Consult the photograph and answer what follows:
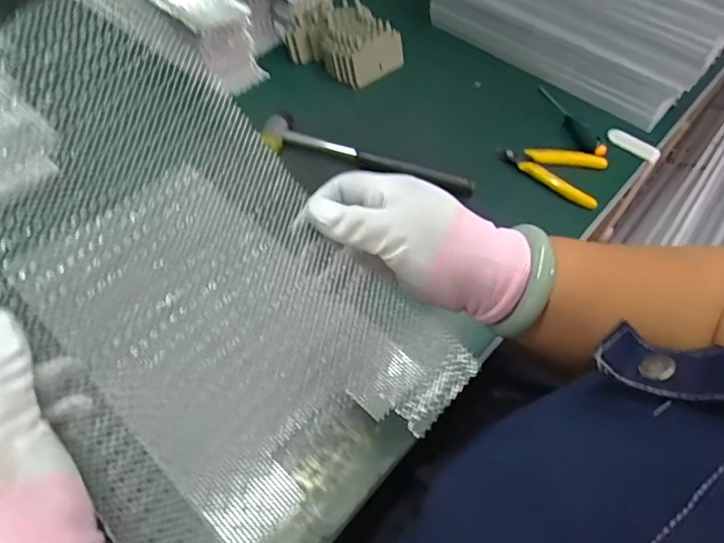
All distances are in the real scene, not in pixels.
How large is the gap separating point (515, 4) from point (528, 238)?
471 millimetres

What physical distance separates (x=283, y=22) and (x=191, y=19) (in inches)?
6.15

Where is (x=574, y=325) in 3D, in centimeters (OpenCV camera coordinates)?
(13.0, 3.3, 31.9)

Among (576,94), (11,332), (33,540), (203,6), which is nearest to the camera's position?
(33,540)

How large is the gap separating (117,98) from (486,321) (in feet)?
0.839

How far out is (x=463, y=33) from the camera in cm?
72.0

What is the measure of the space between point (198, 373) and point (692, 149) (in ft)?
2.887

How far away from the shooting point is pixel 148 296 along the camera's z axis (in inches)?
10.73

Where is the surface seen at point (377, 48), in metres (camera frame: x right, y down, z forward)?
(0.019, -0.276, 0.645)

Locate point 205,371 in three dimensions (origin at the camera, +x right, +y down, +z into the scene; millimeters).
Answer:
(-81, 52, 268)

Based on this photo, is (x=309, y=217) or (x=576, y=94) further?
(x=576, y=94)

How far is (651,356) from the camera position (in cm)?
22.9

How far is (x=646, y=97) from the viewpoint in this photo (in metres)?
0.619

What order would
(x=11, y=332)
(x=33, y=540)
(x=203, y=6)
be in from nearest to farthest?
(x=33, y=540) < (x=11, y=332) < (x=203, y=6)

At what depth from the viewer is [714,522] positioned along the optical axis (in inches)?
5.99

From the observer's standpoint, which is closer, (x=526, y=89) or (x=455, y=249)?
(x=455, y=249)

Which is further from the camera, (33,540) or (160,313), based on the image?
(160,313)

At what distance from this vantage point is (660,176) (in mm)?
829

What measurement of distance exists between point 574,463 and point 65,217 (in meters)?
0.282

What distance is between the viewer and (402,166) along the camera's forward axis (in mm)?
558

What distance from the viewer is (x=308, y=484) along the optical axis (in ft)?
1.246

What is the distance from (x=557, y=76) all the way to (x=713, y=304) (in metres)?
0.452

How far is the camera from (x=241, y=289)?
28.4 cm
